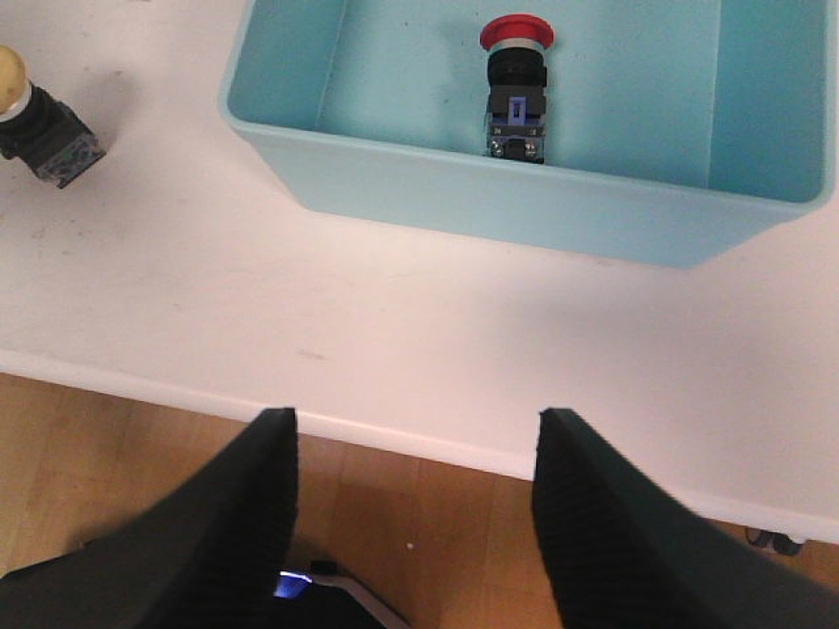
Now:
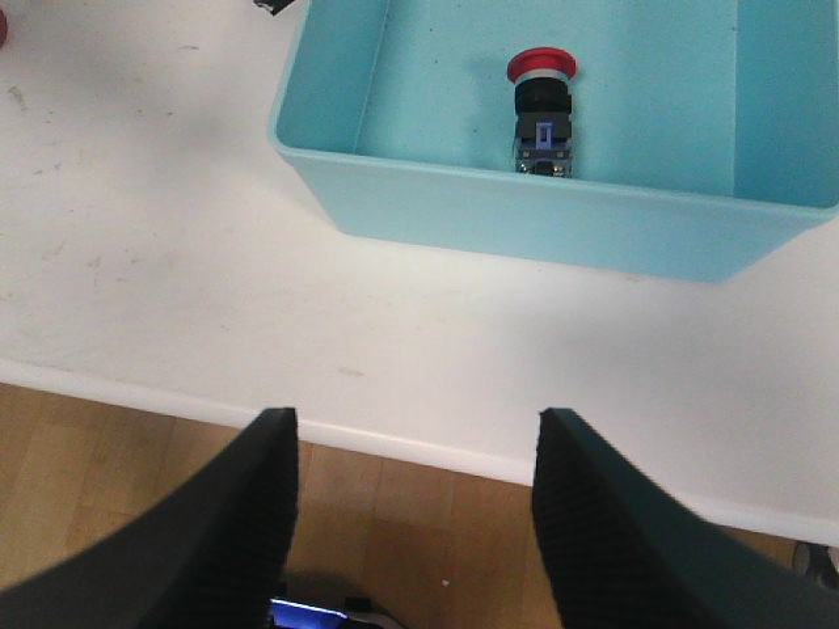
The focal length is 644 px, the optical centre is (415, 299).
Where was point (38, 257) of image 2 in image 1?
out of view
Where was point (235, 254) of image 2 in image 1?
[189, 228]
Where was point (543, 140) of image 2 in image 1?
[515, 116]
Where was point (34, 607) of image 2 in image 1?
on the gripper
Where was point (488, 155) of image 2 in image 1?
[459, 128]
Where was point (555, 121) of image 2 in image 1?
[528, 95]
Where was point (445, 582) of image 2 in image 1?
[409, 545]
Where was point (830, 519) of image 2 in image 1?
[789, 509]
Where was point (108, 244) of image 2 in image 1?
[51, 214]
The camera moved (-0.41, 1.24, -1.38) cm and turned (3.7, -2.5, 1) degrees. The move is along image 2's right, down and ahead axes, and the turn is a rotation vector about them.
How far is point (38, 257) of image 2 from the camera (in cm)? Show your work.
Match in image 1: out of view, so can't triangulate
Depth ≈ 38.3 cm
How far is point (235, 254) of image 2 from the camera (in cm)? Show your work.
Match in image 1: (189, 228)
Lens distortion: small
With the camera's turn undone = (189, 228) rotated by (-3.7, 2.5, -1) degrees = (220, 274)
Disparity in y = 274 − 254 = 20 px
Pixels from centre = 274 − 299 = -25 px
Depth = (focal length × move down − pixels from centre × move ahead) / disparity = (644 × 1.24 − (-25) × (-1.38)) / 20 = (798.56 − 34.5) / 20 = 764.06 / 20 = 38.2 cm
